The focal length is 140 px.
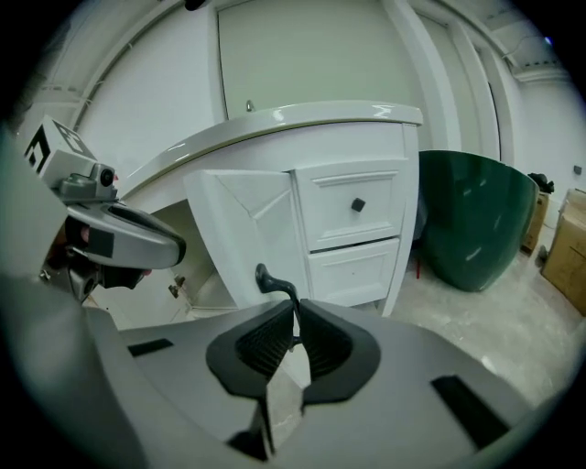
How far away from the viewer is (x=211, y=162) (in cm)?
28.3

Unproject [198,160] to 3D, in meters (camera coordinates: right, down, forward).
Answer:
(-0.235, -0.178, 0.277)

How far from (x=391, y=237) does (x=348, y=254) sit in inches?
6.02

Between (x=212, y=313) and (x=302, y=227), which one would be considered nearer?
(x=302, y=227)

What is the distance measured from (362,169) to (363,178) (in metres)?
0.022

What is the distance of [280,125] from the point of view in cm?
24.6

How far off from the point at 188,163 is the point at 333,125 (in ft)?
1.184

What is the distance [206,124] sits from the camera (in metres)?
0.618

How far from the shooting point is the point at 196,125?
0.615m

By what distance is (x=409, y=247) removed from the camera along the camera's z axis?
15.39 inches

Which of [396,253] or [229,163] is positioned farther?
[396,253]

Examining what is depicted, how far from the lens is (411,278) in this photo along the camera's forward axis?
0.709 m

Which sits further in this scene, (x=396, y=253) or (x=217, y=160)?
(x=396, y=253)

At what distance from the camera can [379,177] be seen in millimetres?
291

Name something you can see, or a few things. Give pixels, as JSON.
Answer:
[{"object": "cabinet door", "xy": [240, 230]}]

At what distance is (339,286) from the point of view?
1.469ft

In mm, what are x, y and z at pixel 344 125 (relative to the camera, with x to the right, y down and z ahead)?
(113, -240, 255)

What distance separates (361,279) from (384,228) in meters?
0.195
